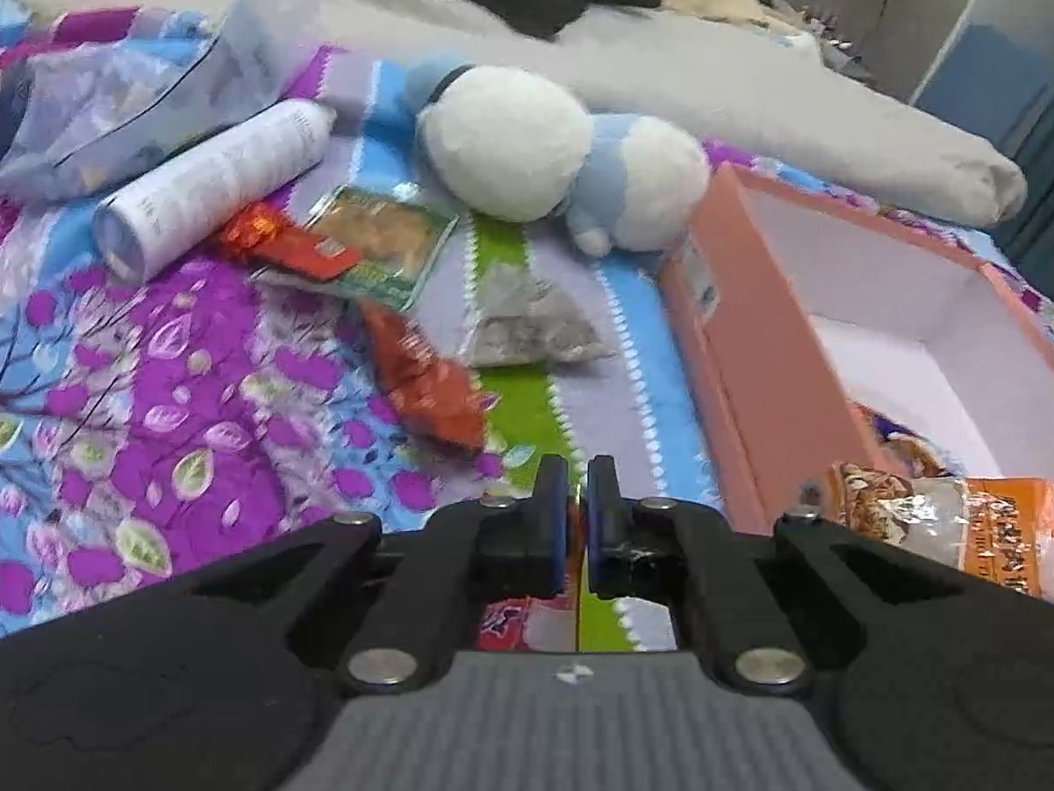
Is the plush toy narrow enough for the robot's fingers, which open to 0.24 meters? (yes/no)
Yes.
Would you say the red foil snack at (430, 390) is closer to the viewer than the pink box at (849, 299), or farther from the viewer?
Closer.
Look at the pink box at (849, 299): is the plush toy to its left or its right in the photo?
Left.
